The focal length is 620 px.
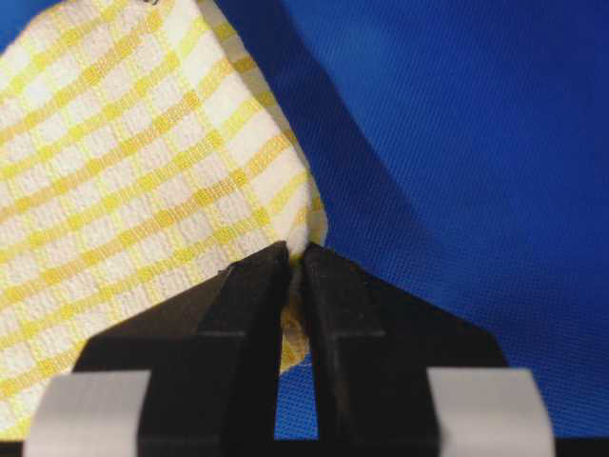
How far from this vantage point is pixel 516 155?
21.7cm

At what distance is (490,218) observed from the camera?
212mm

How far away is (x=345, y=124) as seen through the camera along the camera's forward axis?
0.220m

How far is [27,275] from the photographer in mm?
199

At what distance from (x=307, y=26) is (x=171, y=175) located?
0.257ft

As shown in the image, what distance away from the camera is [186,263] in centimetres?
19.4

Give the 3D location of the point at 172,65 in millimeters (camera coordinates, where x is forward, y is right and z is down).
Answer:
(207, -43, -58)

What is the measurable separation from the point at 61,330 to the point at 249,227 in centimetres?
6.8

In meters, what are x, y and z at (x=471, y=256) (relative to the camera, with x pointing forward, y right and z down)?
(0.208, 0.058, 0.006)

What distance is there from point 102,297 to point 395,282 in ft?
0.312

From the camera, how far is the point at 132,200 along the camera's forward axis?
0.200m

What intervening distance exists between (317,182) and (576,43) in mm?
109

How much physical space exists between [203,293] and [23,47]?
0.149 m

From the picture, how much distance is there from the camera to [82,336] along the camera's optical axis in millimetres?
194

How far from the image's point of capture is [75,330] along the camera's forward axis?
194mm

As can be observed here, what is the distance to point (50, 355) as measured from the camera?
0.635 feet

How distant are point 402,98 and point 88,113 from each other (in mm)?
109

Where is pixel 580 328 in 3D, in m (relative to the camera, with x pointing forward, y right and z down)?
(0.203, 0.092, 0.030)
